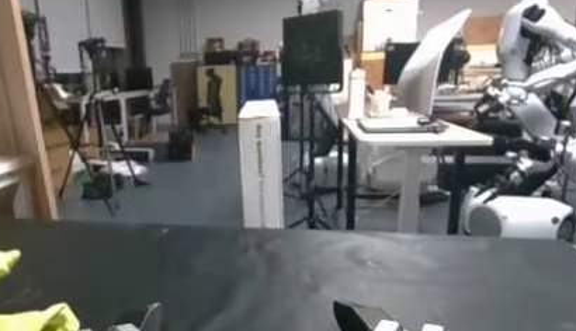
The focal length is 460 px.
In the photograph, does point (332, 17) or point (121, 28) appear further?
point (121, 28)

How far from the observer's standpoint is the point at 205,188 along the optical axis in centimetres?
401.1

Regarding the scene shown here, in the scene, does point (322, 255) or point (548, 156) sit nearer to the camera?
point (322, 255)

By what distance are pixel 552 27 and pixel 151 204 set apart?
280.0 cm

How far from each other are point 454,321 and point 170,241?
35.9cm

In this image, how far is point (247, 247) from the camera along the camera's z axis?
0.584 m

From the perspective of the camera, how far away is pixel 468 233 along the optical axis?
2863mm

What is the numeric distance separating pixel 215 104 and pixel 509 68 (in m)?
4.681

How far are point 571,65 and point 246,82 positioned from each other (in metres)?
4.839

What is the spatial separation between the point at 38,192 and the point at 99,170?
3.261m

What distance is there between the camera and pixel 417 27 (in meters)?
7.193

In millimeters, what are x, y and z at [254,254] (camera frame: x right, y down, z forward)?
(-42, 110, 563)

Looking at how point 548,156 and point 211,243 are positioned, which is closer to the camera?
point 211,243

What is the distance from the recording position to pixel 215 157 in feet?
17.499

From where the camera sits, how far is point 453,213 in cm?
239.3

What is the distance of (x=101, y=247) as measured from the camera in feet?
1.903

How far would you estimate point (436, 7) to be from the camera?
7.097 m

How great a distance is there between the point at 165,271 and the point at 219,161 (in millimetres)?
4663

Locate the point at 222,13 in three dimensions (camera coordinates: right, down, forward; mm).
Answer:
(-978, -2217, 6895)

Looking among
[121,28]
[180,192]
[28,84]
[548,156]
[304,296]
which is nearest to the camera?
[304,296]

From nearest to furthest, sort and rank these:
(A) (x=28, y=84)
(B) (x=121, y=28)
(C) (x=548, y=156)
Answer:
(A) (x=28, y=84) → (C) (x=548, y=156) → (B) (x=121, y=28)

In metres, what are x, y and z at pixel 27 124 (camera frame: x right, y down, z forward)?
(-0.757, -0.123, 1.270)

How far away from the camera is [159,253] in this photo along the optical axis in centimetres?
56.6
